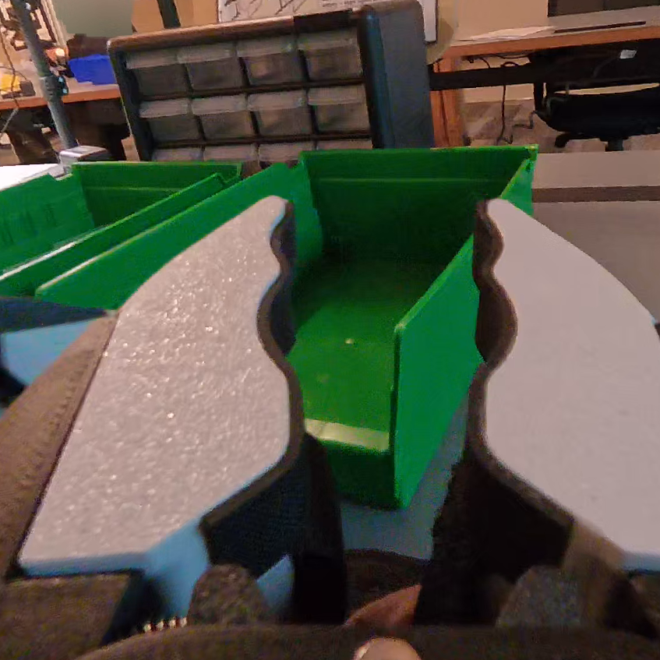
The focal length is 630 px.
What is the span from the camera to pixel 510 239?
0.355 feet

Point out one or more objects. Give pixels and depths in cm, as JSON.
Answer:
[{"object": "black cabinet", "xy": [255, 90], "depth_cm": 55.1}]

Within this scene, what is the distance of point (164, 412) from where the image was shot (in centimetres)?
8.2

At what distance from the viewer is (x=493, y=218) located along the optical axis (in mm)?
114

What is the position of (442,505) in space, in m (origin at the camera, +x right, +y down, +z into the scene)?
(0.055, 0.078, 0.303)

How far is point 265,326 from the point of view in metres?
0.094

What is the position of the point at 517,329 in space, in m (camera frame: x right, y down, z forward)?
(0.028, -0.001, 0.090)

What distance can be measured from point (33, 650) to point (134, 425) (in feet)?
0.083

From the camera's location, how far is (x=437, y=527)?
287 mm

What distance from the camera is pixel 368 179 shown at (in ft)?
1.712

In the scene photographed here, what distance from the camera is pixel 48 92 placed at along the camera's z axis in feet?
3.701

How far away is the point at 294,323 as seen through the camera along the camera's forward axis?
48.5 centimetres
